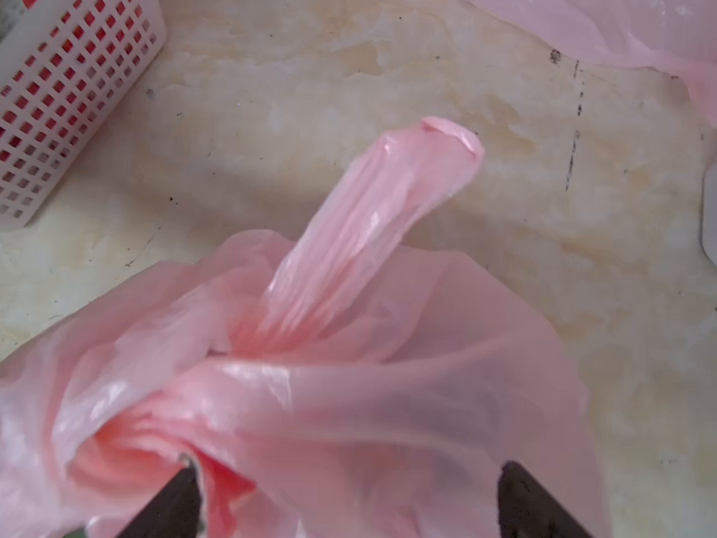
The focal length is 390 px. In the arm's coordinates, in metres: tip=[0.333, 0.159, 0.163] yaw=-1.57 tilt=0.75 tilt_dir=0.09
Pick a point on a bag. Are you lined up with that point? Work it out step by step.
Bag: pixel (688, 4)
Spot straight below the gripper: (359, 437)
Gap right in the image ≈ 0.216 m
Gap up in the image ≈ 0.249 m
Image right, in the arm's axes = (cos(yaw), sin(yaw)) = (cos(-1.57), sin(-1.57)) = (0.001, -1.000)
Image up, in the arm's axes = (-sin(yaw), cos(yaw)) = (1.000, 0.001)
Move = gap right · image right + gap up · image up = 0.216 · (0.001, -1.000) + 0.249 · (1.000, 0.001) = (0.249, -0.216) m
Target = tip + move = (0.333, 0.159) + (0.249, -0.216) = (0.582, -0.057) m
Distance to move = √(0.249² + (-0.216)²) = 0.330 m
Lined up (within 0.02 m)? 0.330 ≥ 0.02, so no
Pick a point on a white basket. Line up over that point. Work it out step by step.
White basket: pixel (73, 50)
Spot straight below the gripper: (359, 437)
Gap right in the image ≈ -0.172 m
Gap up in the image ≈ 0.214 m
Image right, in the arm's axes = (cos(yaw), sin(yaw)) = (cos(-1.57), sin(-1.57)) = (0.001, -1.000)
Image up, in the arm's axes = (-sin(yaw), cos(yaw)) = (1.000, 0.001)
Move = gap right · image right + gap up · image up = -0.172 · (0.001, -1.000) + 0.214 · (1.000, 0.001) = (0.214, 0.172) m
Target = tip + move = (0.333, 0.159) + (0.214, 0.172) = (0.547, 0.331) m
Distance to move = √(0.214² + 0.172²) = 0.275 m
Lined up before the move (within 0.02 m)? 0.275 ≥ 0.02, so no
